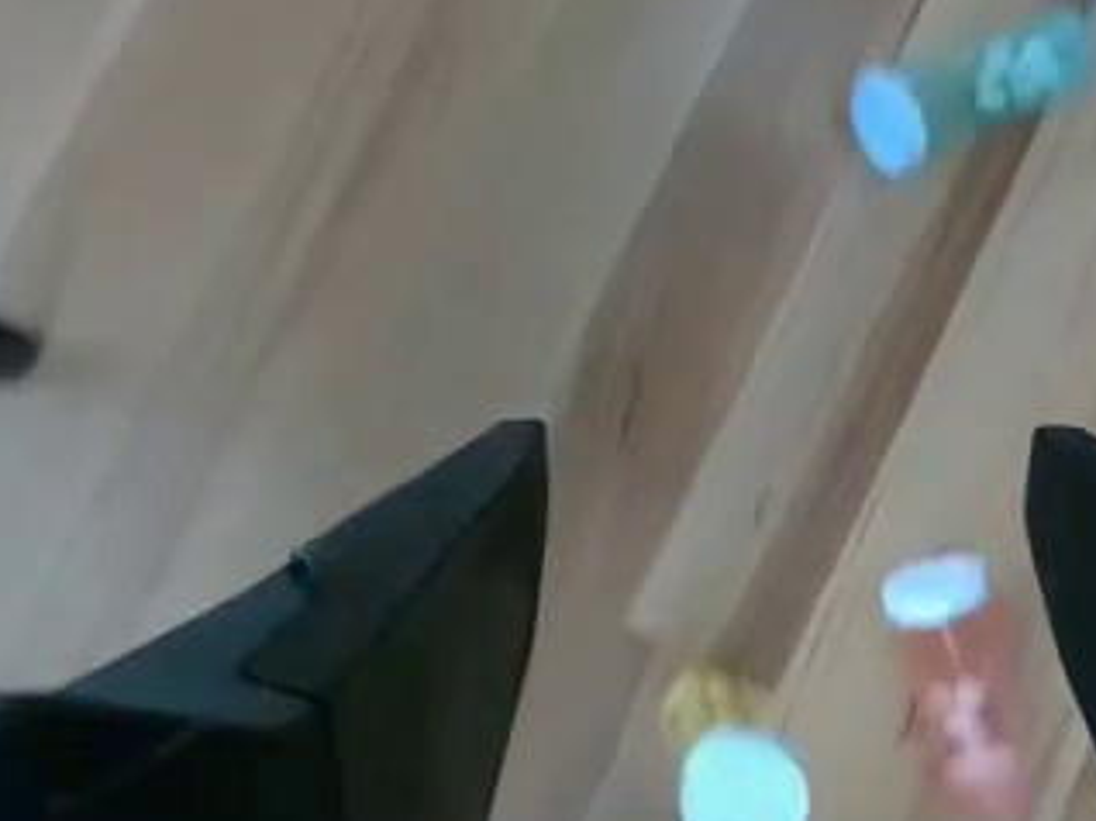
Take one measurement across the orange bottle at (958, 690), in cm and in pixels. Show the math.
Real size: about 2.6 cm
Edge pixels: (914, 703), (1007, 676)
Apparent size = sqrt((1007 - 914)^2 + (703 - 676)^2) = 97 px
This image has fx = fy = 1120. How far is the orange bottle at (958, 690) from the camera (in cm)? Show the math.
Distance from the camera = focal length * real size / apparent size = 1120 * 2.6 / 97 = 30.0 cm
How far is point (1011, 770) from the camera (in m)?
0.297
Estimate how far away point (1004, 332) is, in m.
0.304
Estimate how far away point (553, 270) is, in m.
0.287
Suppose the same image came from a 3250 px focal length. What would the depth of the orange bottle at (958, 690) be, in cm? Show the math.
Distance from the camera = focal length * real size / apparent size = 3250 * 2.6 / 97 = 87.1 cm
